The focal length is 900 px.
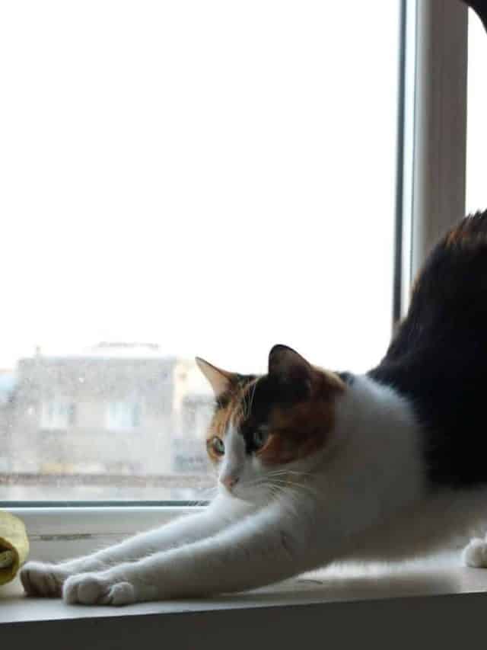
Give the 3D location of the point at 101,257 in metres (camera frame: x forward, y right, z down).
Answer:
(1.27, -0.20, -0.10)

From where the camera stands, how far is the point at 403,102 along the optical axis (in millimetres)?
1477

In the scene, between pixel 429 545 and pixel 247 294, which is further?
pixel 247 294

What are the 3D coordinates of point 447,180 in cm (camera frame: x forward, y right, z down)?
(141, 32, -23)

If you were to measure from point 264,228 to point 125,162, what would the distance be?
0.24 metres

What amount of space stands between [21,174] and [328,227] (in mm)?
490

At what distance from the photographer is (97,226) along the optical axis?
4.16 ft

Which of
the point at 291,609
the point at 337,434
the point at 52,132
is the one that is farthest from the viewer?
the point at 52,132

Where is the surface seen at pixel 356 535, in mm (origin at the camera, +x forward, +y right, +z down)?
(970, 122, 227)

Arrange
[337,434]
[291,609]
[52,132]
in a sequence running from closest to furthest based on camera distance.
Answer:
[291,609] < [337,434] < [52,132]

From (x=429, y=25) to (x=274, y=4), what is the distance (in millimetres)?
244

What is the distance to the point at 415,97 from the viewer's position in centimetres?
143

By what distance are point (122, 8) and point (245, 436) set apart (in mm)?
663

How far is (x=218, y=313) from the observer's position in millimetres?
1333

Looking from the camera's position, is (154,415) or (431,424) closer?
(431,424)

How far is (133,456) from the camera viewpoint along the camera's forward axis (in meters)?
1.26

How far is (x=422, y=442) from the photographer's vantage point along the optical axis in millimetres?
1036

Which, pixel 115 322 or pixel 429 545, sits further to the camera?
pixel 115 322

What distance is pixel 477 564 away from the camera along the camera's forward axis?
3.83ft

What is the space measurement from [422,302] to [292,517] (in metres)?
0.40

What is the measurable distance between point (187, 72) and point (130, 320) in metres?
0.38

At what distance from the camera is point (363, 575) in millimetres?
1077

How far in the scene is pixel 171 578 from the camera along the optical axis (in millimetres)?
874
